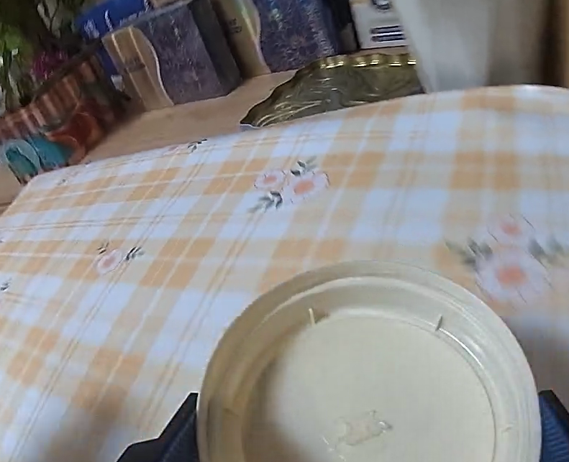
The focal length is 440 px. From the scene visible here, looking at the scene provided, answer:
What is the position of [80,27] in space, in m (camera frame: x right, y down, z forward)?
(-0.466, -0.449, 0.829)

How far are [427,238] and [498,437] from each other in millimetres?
175

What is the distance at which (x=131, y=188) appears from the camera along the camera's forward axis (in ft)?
1.49

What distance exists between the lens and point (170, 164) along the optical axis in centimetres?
46.2

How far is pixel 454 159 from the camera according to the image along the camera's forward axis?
12.21 inches

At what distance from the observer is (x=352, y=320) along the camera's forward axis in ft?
0.41

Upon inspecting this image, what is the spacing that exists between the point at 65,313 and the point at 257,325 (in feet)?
0.90

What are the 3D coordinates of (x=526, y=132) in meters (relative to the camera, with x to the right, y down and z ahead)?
(0.185, -0.083, 0.306)

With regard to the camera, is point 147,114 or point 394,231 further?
point 147,114

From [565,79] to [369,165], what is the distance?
0.20 metres

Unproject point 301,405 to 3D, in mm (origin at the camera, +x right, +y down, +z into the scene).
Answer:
(4, 47, 113)

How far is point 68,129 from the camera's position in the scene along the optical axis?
69.5cm

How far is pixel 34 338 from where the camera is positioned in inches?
12.80

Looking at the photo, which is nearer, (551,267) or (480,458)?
(480,458)

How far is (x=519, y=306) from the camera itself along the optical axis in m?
0.20

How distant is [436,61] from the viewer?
38.3 centimetres

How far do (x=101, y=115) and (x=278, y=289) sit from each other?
761 millimetres

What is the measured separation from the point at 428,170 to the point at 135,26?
56.6cm

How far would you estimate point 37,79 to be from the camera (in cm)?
87.9

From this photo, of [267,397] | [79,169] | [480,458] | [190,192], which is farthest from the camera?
[79,169]

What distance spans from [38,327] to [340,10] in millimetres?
562

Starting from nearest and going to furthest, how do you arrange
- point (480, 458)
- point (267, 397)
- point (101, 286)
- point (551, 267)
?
point (480, 458)
point (267, 397)
point (551, 267)
point (101, 286)

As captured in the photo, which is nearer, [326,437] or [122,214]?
[326,437]
